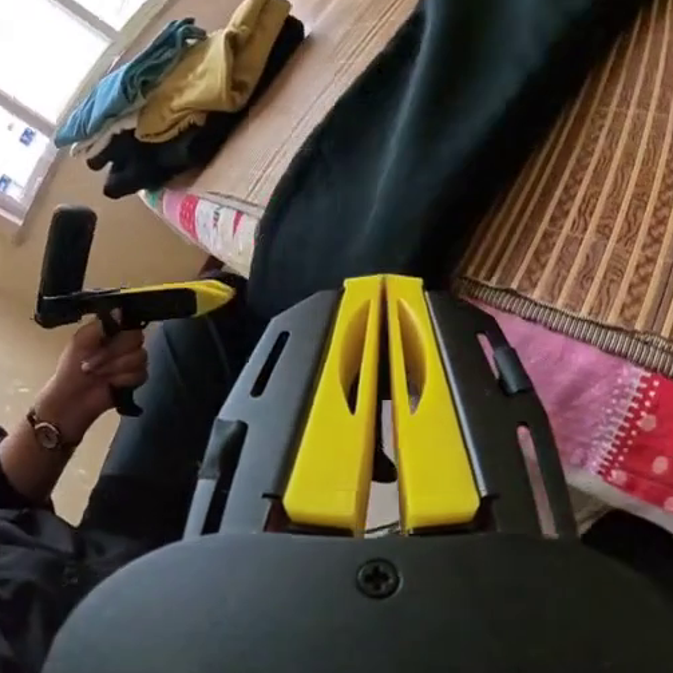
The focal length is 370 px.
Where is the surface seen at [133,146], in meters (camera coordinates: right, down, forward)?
(-0.445, -0.386, 0.661)

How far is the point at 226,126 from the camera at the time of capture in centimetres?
58.4

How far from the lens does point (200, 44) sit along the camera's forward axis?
0.60 m

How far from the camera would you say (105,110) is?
0.57 meters

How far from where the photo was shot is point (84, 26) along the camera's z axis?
1.16m

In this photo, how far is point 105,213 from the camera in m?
1.50

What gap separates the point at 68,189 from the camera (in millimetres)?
1388

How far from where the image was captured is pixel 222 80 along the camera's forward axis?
50.2 centimetres

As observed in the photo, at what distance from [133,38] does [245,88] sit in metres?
1.48

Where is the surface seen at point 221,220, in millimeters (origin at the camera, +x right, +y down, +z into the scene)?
(-157, -151, 469)

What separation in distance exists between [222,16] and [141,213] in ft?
3.52

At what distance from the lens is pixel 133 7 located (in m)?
1.24

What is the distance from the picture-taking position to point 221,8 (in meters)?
1.34

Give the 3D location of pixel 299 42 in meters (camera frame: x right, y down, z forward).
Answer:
(-0.089, -0.571, 0.583)
